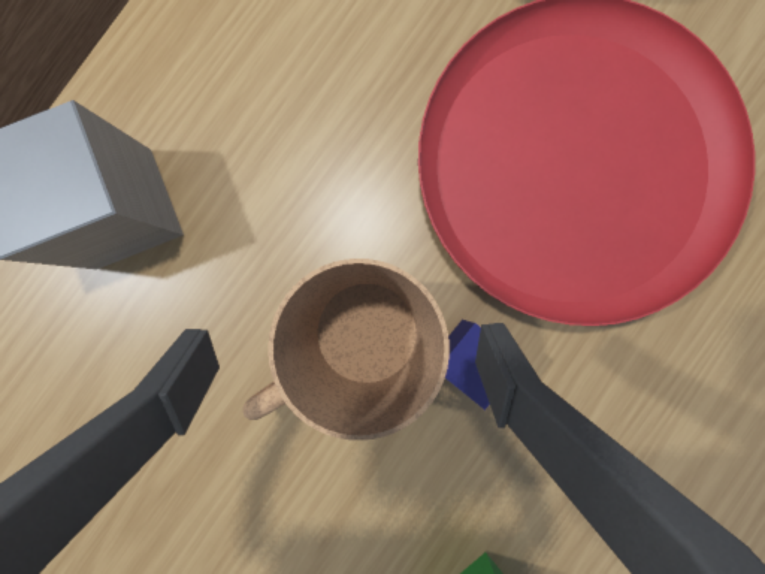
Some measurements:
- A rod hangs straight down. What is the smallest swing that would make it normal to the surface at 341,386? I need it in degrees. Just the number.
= 84
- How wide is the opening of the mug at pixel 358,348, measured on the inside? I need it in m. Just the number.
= 0.07
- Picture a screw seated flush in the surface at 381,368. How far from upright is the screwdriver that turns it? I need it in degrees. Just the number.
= 1
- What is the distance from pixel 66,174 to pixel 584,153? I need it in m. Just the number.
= 0.28
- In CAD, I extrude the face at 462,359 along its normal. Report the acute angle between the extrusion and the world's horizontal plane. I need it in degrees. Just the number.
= 90
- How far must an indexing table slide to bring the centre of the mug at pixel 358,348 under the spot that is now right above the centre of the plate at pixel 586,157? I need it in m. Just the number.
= 0.16
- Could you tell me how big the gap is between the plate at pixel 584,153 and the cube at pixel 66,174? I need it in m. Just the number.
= 0.15
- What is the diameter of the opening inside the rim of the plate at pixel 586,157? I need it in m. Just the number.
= 0.19
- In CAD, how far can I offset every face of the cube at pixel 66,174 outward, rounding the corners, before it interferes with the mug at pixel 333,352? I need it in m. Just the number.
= 0.09
